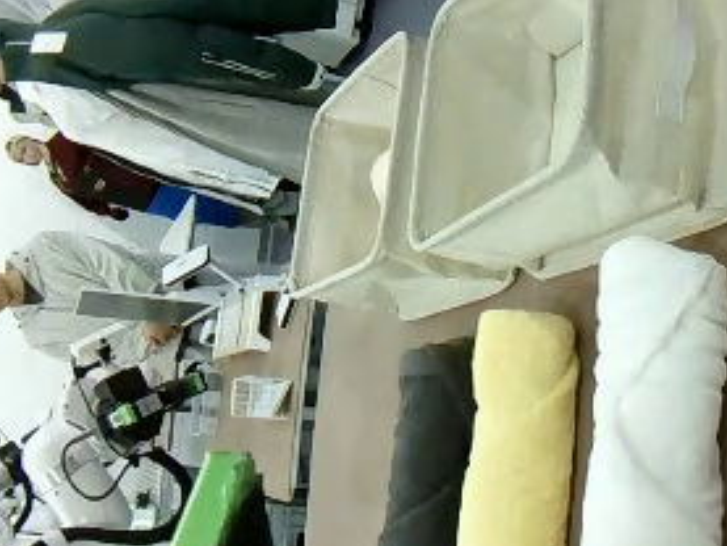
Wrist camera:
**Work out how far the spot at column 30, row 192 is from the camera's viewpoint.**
568.3 cm or so.

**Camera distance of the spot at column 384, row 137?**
About 108.7 cm from the camera.

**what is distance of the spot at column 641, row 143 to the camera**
The depth is 53.4 cm.

